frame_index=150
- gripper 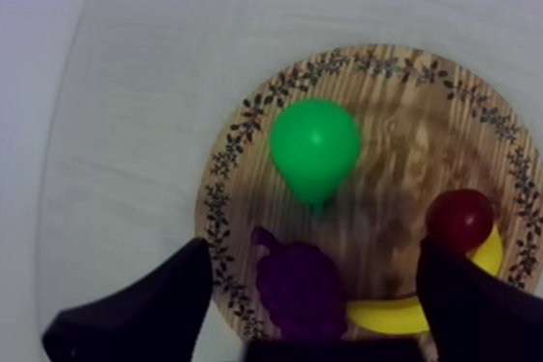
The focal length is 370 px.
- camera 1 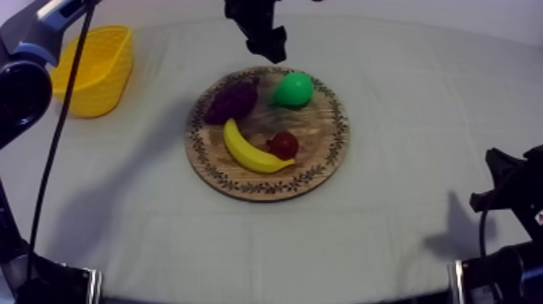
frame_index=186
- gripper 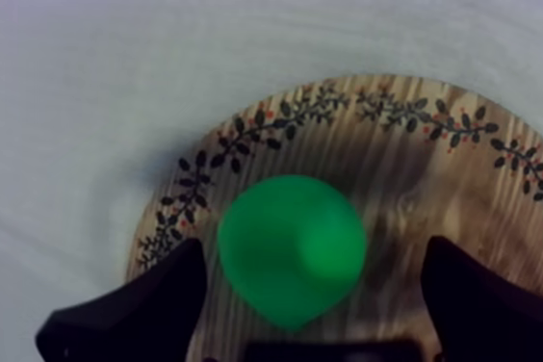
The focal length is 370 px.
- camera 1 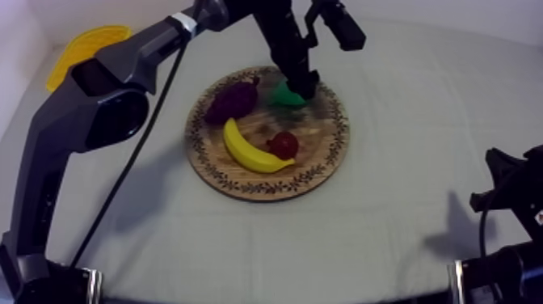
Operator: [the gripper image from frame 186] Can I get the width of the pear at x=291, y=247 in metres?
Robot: Maybe 0.068 m.
